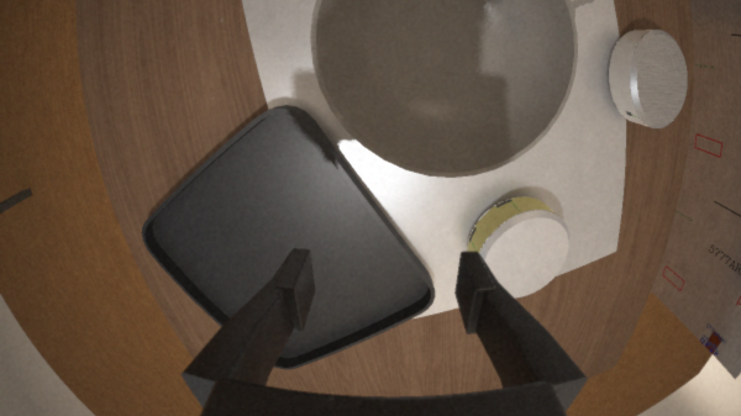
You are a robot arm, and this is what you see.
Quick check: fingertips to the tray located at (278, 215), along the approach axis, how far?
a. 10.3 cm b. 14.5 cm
a
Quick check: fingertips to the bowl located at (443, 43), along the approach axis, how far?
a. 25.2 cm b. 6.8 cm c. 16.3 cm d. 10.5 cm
d
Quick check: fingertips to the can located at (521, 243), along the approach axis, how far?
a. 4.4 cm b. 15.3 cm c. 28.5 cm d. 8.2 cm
d
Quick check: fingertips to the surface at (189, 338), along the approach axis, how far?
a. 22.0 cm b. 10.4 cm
b
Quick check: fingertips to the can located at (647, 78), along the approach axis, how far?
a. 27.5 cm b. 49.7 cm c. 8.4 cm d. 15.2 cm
c
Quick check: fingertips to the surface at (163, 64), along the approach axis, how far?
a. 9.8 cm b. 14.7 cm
a
